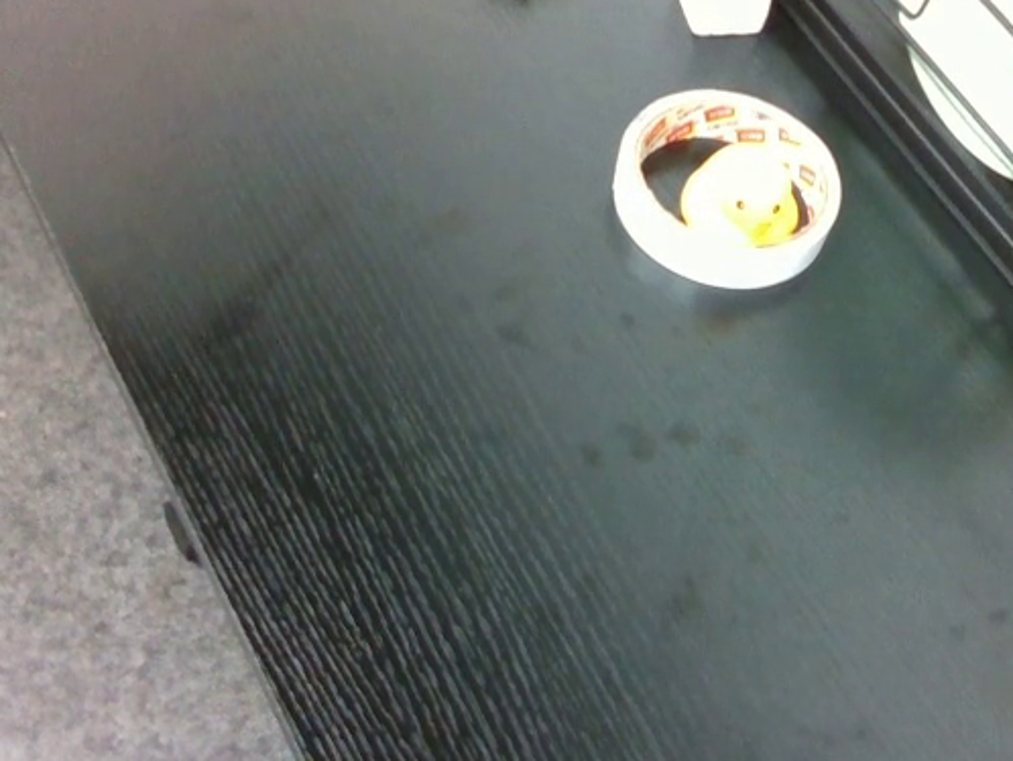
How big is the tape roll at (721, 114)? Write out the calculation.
Real size ≈ 9.1 cm
Opposite edges: (623, 139), (825, 240)
Size in the image = √((825 − 623)² + (240 − 139)²) = 226 px
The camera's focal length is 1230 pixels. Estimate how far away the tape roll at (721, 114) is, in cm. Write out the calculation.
Distance from the camera = focal length × real size / size in the image = 1230 × 9.1 / 226 = 49.5 cm
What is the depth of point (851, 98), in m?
0.577
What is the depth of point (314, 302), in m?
0.456
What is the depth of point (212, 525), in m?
0.401
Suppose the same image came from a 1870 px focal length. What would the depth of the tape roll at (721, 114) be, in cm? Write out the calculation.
Distance from the camera = focal length × real size / size in the image = 1870 × 9.1 / 226 = 75.3 cm
